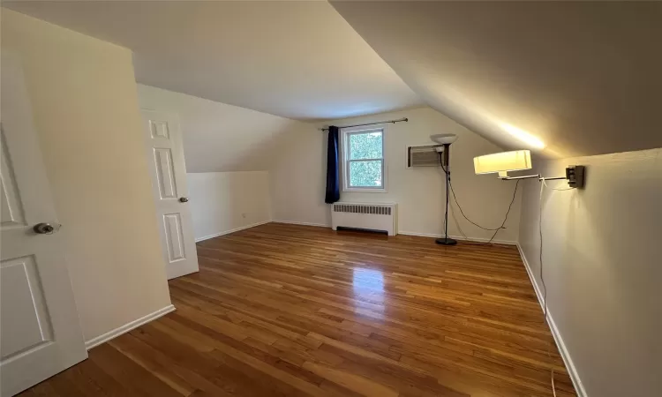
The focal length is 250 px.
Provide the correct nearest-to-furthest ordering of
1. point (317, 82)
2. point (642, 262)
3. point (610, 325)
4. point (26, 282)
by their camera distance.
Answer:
1. point (642, 262)
2. point (610, 325)
3. point (26, 282)
4. point (317, 82)

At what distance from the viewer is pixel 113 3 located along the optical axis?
4.55 ft

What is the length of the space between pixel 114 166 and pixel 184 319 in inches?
52.3

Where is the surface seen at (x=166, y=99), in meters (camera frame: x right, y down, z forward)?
(-1.91, -1.15, 2.94)

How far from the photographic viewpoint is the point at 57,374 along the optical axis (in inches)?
62.3

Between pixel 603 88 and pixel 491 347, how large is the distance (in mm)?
1681

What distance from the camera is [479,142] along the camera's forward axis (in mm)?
3740

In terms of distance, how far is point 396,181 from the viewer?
4.43 meters

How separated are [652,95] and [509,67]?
1.07ft

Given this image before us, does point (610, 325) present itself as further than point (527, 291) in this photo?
No

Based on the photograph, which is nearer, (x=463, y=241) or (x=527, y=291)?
(x=527, y=291)

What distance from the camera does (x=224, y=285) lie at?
107 inches

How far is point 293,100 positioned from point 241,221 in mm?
3012

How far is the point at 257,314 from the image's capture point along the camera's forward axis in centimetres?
216

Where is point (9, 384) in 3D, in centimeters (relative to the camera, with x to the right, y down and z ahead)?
(-181, 105, 143)

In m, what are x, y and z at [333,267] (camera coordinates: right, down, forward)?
(0.03, 0.84, 3.09)

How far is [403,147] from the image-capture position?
428 centimetres

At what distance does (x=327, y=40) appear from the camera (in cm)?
180

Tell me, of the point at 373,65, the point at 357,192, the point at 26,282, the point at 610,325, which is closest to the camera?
the point at 610,325

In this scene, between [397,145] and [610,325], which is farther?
[397,145]

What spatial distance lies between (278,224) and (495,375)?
4771 millimetres

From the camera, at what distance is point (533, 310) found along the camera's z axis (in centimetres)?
204

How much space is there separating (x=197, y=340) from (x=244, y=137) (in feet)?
10.6
